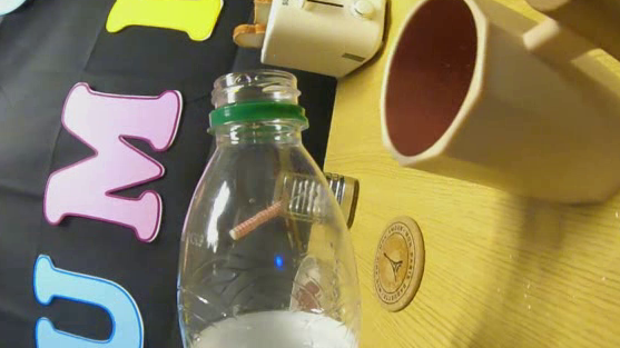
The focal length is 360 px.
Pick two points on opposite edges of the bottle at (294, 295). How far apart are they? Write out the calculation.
Actual span ~ 5.7 cm
Endpoints: (177, 295), (358, 295)
Span in the image = 358 - 177 = 181 px
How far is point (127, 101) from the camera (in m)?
0.710
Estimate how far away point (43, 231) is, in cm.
70.1
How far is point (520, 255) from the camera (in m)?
0.209
